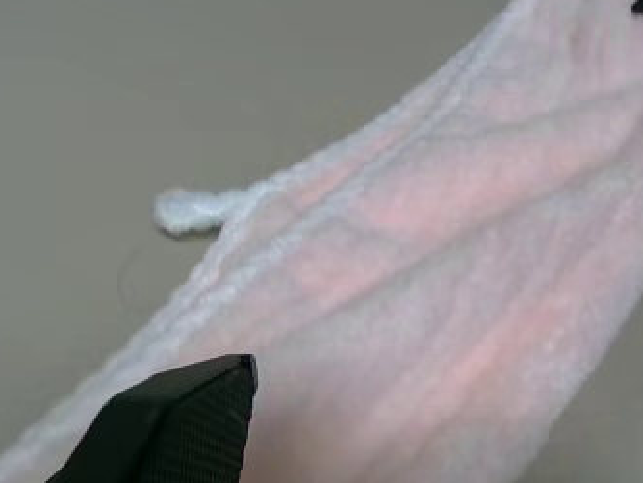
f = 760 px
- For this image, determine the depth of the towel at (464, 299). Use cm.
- 19.2 cm
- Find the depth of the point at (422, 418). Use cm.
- 17.8 cm
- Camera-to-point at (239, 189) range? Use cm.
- 26.4 cm
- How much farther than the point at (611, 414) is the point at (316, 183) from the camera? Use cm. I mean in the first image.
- 5.5 cm
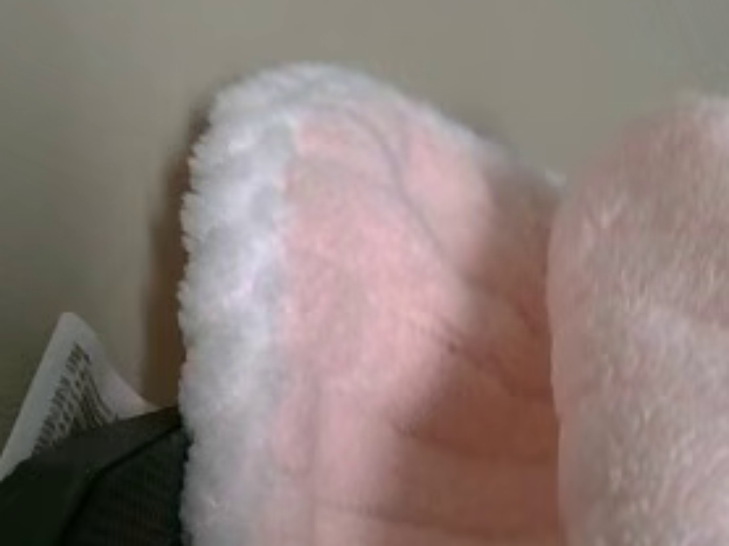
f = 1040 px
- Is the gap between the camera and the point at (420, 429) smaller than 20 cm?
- Yes
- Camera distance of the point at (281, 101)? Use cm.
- 11.6 cm
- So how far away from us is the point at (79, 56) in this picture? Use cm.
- 11.5 cm
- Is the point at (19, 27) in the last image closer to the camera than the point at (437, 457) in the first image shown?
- Yes
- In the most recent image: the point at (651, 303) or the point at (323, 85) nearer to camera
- The point at (651, 303)
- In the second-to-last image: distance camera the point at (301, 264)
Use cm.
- 20.4 cm
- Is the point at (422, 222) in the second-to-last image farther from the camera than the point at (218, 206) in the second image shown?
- Yes
